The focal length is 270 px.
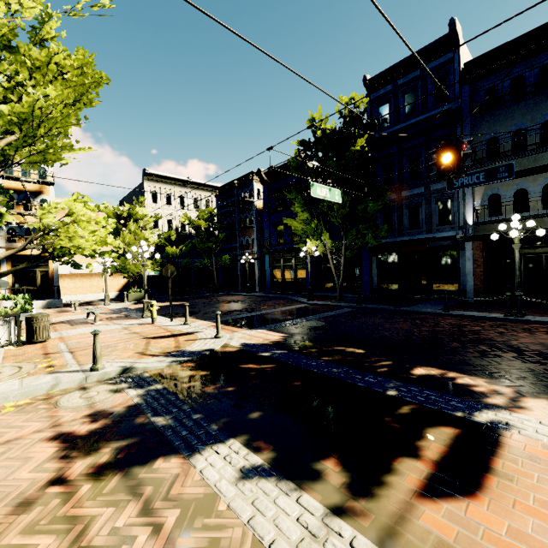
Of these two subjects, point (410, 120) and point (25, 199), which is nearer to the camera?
point (410, 120)

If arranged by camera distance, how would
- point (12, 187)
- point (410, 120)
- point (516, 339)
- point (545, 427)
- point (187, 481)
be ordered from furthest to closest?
1. point (12, 187)
2. point (410, 120)
3. point (516, 339)
4. point (545, 427)
5. point (187, 481)

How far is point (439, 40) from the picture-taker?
14727 mm

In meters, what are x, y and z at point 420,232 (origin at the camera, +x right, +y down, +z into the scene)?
(8.67, -2.45, 16.17)

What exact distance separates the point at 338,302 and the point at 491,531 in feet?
45.1

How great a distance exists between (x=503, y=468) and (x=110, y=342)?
9.40m

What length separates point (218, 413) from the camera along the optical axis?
4.20 meters

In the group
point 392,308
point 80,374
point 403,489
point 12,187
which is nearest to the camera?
point 403,489

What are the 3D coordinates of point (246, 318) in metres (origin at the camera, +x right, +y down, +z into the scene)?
(-1.29, 2.04, 12.69)

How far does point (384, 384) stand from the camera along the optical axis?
499 cm

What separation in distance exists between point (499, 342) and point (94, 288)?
29.8 m

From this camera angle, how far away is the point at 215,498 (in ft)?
8.61

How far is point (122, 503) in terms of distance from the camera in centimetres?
261

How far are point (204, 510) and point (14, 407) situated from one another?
4.40m

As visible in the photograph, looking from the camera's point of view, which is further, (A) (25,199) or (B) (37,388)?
(A) (25,199)

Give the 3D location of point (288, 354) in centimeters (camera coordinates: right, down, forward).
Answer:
(38, 205, 700)

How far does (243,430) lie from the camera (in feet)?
12.2

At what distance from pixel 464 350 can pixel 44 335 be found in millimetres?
12288

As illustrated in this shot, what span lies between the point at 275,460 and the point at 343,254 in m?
14.0

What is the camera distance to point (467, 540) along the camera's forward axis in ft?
6.95

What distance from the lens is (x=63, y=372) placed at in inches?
232

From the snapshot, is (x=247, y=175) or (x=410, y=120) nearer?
(x=410, y=120)

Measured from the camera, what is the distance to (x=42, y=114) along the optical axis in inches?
207
